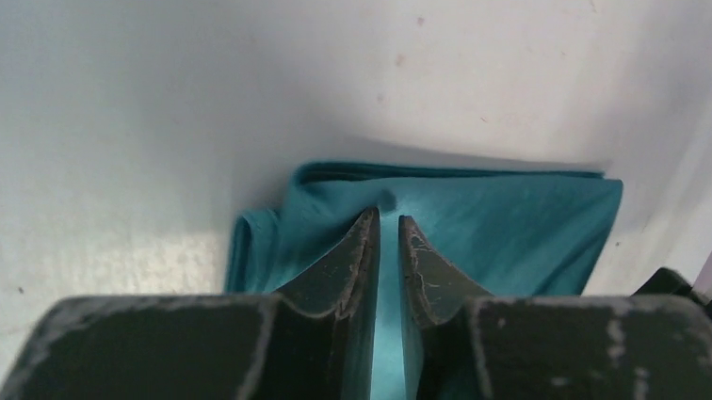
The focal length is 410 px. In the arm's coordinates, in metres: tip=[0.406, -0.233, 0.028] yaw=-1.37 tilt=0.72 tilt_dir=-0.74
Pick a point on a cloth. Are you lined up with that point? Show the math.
Cloth: at (517, 225)
Going straight down, the gripper lands at: (362, 204)
Error right in the image ≈ 0.095 m
Error up in the image ≈ -0.045 m
Image right, in the arm's axes = (cos(yaw), sin(yaw)) = (cos(-1.37), sin(-1.37)) = (0.199, -0.980)
Image up, in the arm's axes = (-sin(yaw), cos(yaw)) = (0.980, 0.199)
Move = error right × image right + error up × image up = 0.095 × (0.199, -0.980) + (-0.045) × (0.980, 0.199) = (-0.025, -0.102) m
New position = tip + move = (0.406, -0.233) + (-0.025, -0.102) = (0.381, -0.335) m
Distance to move = √((-0.025)² + (-0.102)²) = 0.105 m
Lined up (within 0.02 m)? 0.105 ≥ 0.02, so no
